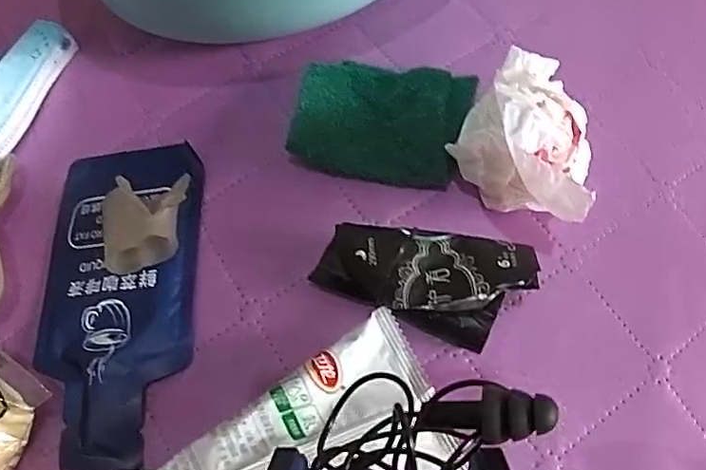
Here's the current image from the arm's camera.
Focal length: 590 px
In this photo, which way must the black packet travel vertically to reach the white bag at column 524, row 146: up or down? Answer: Up.
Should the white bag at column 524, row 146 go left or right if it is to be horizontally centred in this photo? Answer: Left.
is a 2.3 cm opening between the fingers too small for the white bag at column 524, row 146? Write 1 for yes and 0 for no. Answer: 1
